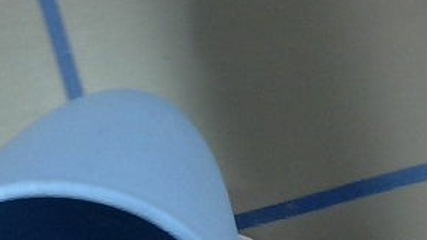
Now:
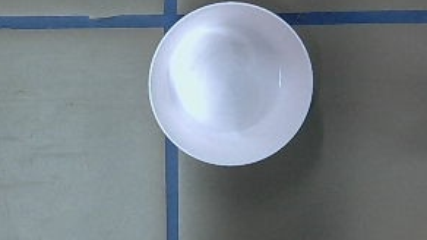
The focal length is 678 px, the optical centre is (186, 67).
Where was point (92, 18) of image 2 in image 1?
out of view
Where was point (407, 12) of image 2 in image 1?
out of view
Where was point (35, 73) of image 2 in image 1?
out of view
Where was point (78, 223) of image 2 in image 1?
out of view
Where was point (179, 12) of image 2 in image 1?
out of view
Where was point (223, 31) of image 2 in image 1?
out of view
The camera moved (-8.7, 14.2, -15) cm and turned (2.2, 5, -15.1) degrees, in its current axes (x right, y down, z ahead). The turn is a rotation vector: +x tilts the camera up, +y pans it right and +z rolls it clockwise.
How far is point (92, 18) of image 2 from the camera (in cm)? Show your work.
Same point in image 1: out of view, so can't triangulate
Estimated depth ≈ 53.3 cm
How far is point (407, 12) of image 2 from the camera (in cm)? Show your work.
Same point in image 1: out of view, so can't triangulate
Estimated depth ≈ 53.5 cm
